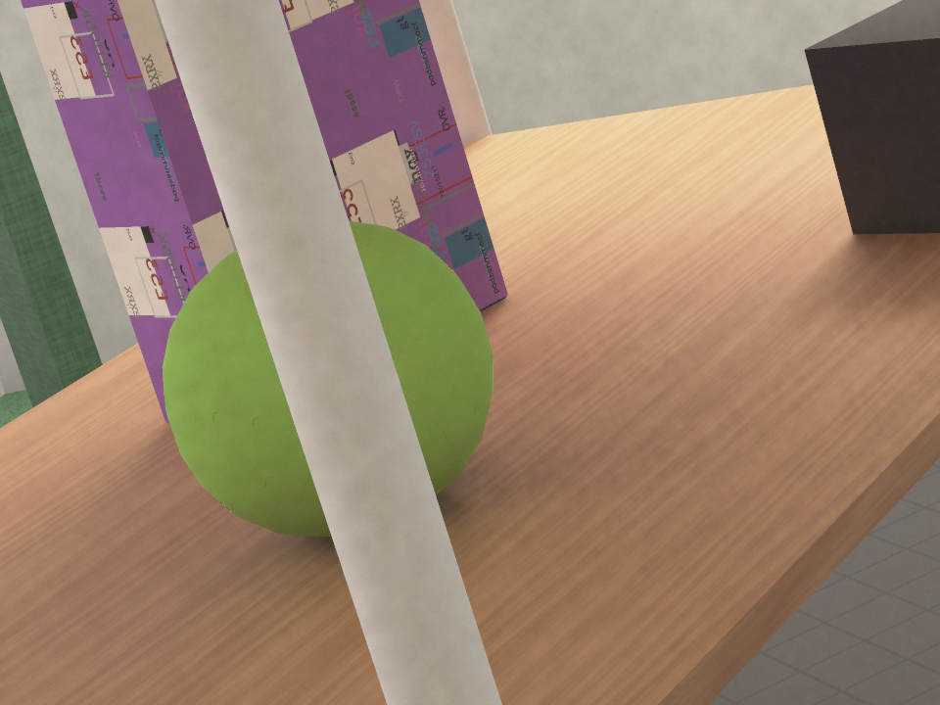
<question>From the camera, how far is pixel x=81, y=695? Measure in m.</question>
<answer>about 0.501 m</answer>
<question>From the camera, how far is pixel x=704, y=701? Measure in m.</question>
<answer>about 0.433 m</answer>
<question>From the camera, how far is pixel x=720, y=312? Measure in m.</question>
<answer>about 0.615 m</answer>
